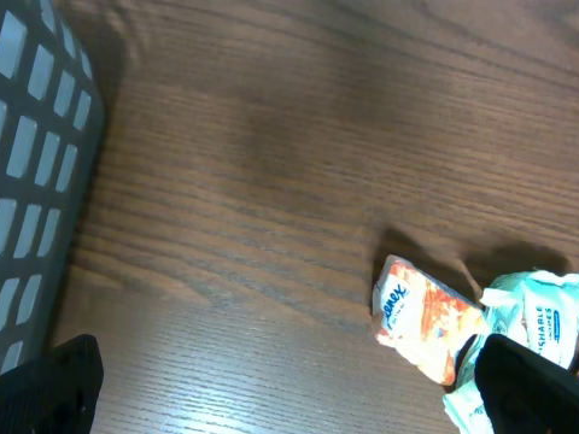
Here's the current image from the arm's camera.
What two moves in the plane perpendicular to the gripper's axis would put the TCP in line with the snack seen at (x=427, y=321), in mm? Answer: Right 79 mm / down 77 mm.
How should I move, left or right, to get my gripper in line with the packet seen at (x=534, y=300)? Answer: Right.
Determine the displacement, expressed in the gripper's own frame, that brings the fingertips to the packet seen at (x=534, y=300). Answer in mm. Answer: Right 142 mm / down 68 mm / forward 109 mm.
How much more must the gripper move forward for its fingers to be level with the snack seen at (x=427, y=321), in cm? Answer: 10.1 cm.
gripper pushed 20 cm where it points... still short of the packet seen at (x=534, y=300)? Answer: Nope.
